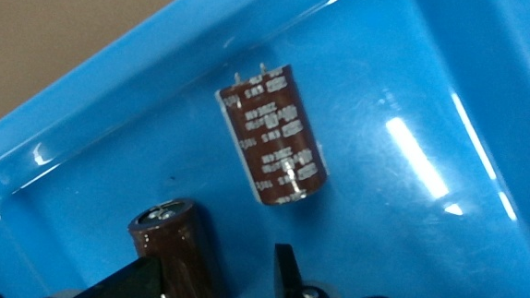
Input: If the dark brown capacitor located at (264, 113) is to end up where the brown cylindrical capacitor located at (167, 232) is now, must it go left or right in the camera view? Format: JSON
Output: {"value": "left"}
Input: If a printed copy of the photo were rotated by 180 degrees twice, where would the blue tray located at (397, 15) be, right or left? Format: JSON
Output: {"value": "right"}
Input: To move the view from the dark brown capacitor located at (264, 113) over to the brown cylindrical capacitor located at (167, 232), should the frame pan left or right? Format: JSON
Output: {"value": "left"}
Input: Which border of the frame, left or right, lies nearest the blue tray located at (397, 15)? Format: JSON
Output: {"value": "right"}
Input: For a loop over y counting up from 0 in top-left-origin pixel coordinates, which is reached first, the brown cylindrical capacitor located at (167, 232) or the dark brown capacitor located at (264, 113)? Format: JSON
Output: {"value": "the dark brown capacitor"}
